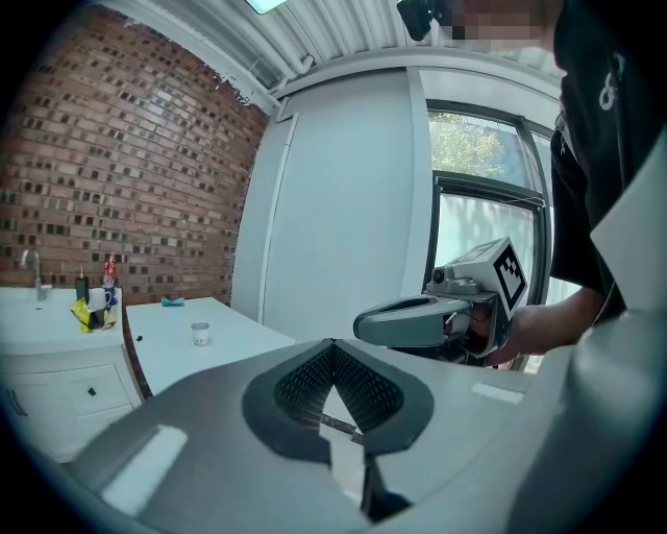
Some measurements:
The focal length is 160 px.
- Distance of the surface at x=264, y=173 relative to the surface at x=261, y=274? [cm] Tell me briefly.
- ~83.6 cm
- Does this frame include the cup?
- Yes
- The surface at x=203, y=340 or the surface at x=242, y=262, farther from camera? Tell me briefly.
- The surface at x=242, y=262 is the farther one.
